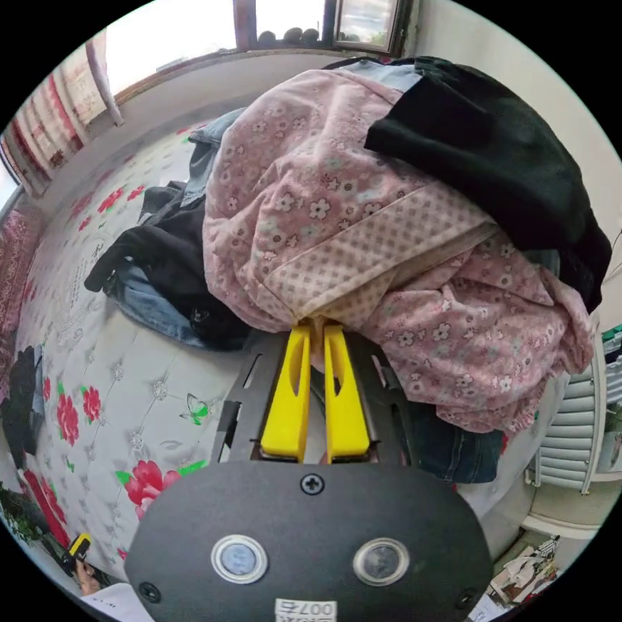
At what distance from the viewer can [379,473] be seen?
0.041m

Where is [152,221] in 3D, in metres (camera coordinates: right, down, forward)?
(-0.273, -0.164, 0.268)

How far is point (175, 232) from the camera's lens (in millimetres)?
250

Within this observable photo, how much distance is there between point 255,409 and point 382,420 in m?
0.047

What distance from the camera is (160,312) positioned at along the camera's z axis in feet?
0.862

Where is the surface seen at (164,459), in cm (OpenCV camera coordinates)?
(-22.8, 22.3, 20.3)

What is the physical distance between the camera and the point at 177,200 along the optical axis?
0.974 feet

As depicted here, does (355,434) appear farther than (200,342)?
No

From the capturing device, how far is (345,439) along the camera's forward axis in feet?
0.188

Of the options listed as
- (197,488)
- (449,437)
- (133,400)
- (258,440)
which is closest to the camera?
(197,488)

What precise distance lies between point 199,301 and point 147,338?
16.2 centimetres

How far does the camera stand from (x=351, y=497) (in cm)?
3.6

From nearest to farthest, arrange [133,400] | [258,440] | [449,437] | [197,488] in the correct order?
[197,488]
[258,440]
[449,437]
[133,400]

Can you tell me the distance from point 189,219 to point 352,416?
330 mm

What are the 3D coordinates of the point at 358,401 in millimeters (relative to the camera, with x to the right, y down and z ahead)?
(18, 34, 70)

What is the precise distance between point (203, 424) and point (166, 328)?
0.158m

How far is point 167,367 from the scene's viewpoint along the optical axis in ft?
0.852

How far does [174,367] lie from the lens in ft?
0.854

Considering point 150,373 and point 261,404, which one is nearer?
point 261,404

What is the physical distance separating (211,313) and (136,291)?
18.6 centimetres

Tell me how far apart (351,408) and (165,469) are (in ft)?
1.120

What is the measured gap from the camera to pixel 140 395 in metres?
0.239
